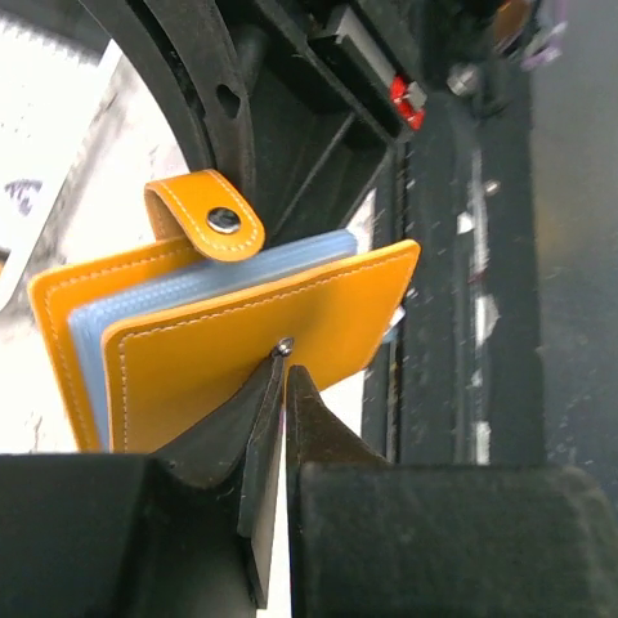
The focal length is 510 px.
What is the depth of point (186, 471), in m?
0.07
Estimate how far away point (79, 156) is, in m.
0.31
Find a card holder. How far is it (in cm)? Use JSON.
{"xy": [155, 331], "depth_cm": 11.3}
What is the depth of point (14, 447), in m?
0.26
